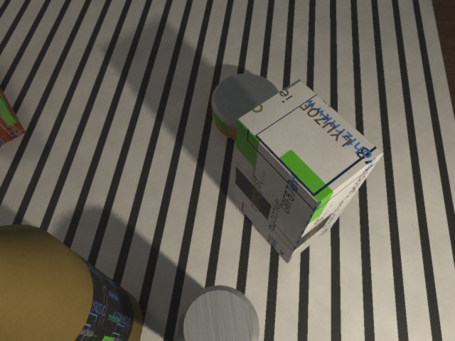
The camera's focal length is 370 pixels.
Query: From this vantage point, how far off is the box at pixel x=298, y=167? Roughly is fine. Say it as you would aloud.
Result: Twenty-six centimetres.
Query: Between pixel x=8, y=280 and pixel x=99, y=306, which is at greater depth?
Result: Pixel x=99, y=306.
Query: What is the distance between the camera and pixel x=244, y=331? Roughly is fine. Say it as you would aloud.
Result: Twenty-four centimetres.
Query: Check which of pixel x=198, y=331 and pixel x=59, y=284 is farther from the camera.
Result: Pixel x=198, y=331.
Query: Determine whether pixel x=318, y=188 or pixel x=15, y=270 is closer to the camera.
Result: Pixel x=15, y=270.
